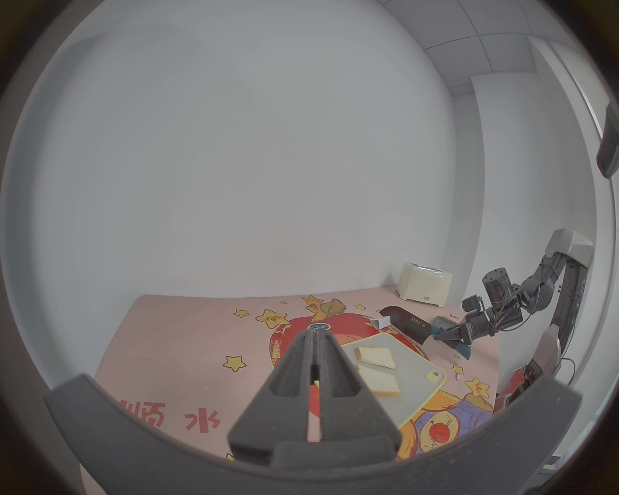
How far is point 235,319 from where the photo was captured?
13.93 inches

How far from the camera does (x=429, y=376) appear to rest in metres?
0.242

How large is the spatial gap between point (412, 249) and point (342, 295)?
606 mm

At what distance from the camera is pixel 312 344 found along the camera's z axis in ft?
0.232

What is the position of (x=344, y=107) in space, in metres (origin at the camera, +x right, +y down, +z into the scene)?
(0.128, -0.520, 0.512)

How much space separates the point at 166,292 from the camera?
13.72 inches

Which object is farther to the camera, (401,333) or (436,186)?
(436,186)

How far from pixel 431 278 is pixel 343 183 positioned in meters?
0.558

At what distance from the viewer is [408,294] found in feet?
2.202

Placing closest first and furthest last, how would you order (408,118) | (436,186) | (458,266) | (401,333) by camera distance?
(401,333)
(408,118)
(436,186)
(458,266)

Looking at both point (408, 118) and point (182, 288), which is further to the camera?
point (408, 118)

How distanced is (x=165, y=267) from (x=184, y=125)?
36.0 centimetres

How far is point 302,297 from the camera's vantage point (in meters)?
0.551

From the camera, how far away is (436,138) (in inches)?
35.48

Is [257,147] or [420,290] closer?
[257,147]

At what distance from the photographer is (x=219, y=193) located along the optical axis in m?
0.384

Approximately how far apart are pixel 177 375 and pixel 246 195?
16.30 inches

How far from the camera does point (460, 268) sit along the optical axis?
1163 millimetres

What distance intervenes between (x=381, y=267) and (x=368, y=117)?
0.692 metres

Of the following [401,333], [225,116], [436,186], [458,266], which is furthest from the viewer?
[458,266]

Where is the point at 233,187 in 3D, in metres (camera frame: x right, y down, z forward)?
(-0.199, -0.153, 0.400)

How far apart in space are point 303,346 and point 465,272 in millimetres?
1706

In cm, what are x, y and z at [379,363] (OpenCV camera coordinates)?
(13.6, 23.1, 27.7)
